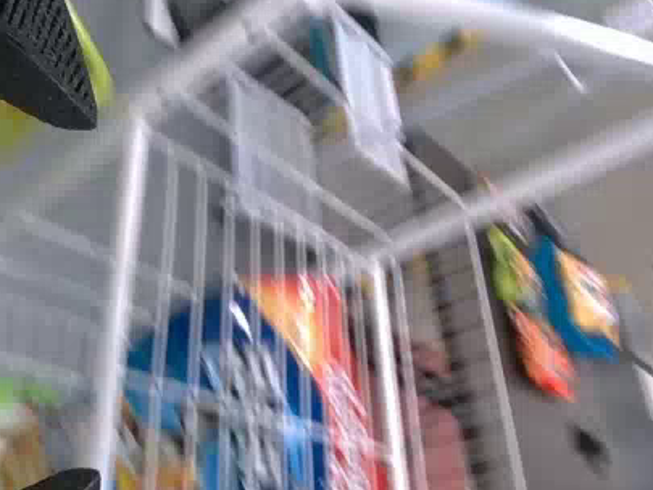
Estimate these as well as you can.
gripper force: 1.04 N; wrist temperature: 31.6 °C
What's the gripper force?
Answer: The gripper force is 1.04 N.
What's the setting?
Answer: Apparently a store, by wire racks
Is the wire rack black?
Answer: No, the wire rack is white.
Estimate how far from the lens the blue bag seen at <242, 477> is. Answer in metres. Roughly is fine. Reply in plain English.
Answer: I'd say 0.43m.
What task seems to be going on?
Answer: Perhaps picking or restocking packaged goods
